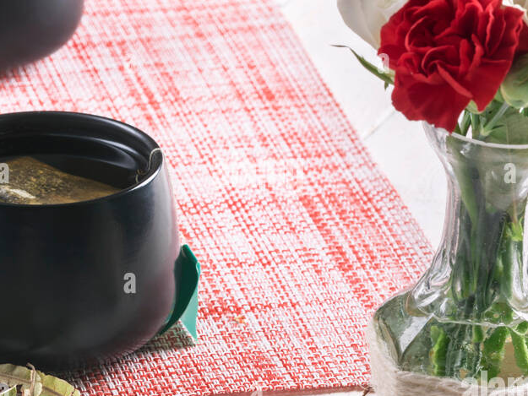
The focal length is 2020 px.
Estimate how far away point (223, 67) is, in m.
0.989
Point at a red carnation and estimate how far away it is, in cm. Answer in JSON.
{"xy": [450, 48], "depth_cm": 58.2}
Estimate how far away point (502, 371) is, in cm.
64.9
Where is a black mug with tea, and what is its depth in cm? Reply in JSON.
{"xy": [42, 241], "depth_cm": 69.6}
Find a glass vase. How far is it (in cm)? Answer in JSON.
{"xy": [480, 348], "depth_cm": 65.0}
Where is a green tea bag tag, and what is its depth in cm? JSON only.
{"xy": [185, 291], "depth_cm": 75.5}
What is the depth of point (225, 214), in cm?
86.0
